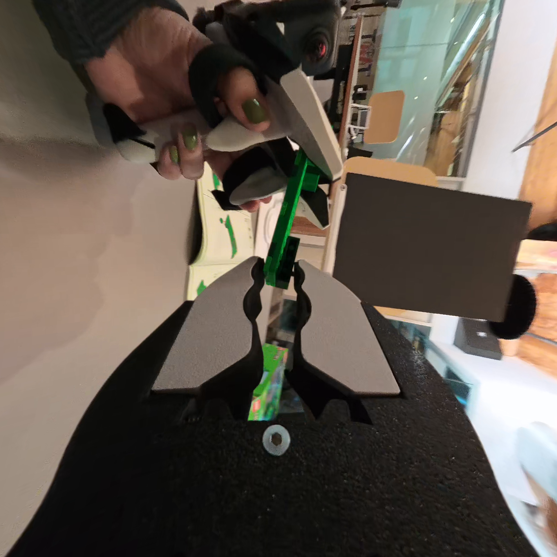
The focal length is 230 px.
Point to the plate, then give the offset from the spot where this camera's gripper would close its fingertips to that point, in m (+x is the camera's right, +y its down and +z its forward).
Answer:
(286, 217), offset (0.004, -0.021, -0.026)

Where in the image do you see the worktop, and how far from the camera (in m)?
(75, 241), 0.167 m

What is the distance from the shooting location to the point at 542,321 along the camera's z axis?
9.641 ft

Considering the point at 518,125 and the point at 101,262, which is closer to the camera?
the point at 101,262

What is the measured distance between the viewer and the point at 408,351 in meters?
0.074

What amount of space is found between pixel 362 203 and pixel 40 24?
50.1cm

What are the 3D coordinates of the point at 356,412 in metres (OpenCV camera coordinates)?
(0.021, 0.035, 0.061)

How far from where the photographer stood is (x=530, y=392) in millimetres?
2249

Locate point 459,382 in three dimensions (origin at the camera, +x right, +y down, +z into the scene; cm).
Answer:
(236.8, 136.1, 304.9)

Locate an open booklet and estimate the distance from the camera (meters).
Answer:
(223, 229), 0.340 meters

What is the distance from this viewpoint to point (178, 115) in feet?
0.506

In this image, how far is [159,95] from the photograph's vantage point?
150 millimetres

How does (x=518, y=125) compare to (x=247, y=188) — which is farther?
(x=518, y=125)

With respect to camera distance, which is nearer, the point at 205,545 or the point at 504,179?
the point at 205,545

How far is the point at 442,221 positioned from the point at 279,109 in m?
0.554

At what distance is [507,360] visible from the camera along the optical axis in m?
3.061

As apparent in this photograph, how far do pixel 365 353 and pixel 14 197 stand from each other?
7.84 inches

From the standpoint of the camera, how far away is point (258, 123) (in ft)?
0.394

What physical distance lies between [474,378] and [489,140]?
3.172m

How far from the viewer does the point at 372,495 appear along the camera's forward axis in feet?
0.138
